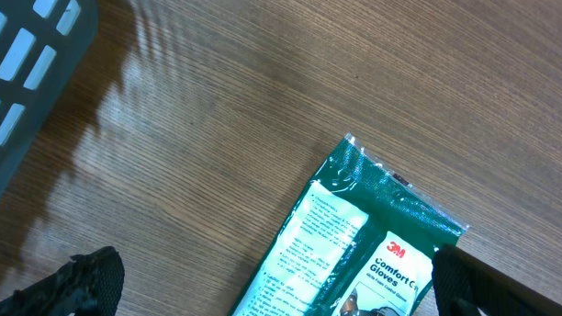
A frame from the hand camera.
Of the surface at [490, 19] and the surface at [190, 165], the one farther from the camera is the surface at [490, 19].
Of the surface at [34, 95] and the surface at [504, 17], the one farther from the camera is the surface at [504, 17].
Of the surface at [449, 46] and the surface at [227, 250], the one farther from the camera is the surface at [449, 46].
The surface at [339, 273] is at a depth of 233 millimeters.
